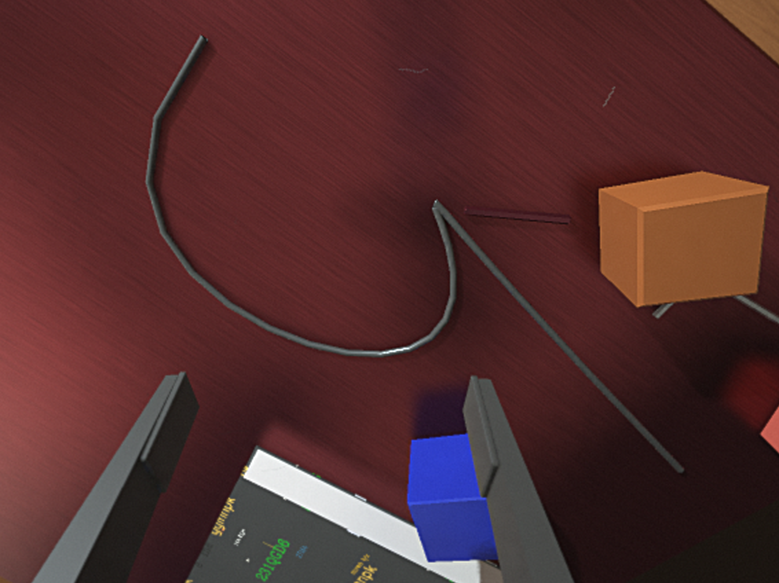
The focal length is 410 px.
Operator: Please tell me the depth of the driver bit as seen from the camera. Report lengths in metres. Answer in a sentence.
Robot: The driver bit has a depth from the camera of 0.174 m.
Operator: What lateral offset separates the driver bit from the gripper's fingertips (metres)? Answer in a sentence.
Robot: The horizontal offset in the image from the tool tip to the driver bit is 0.073 m right.
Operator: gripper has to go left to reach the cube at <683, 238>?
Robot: nope
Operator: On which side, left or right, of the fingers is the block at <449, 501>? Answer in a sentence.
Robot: To reach the block at <449, 501>, the hand has to go right.
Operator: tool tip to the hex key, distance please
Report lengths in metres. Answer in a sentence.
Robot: Measured from the fingertips, the hex key is 0.190 m away.
